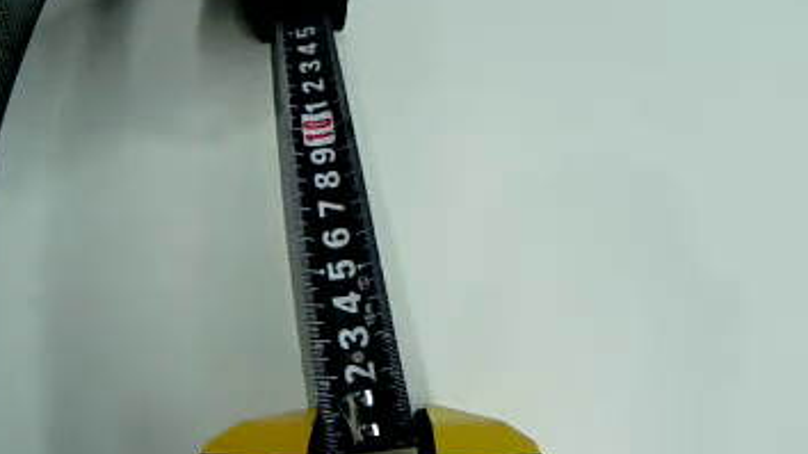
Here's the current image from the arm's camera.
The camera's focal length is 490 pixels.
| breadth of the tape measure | 1.0 in |
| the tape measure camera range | 5.0 in |
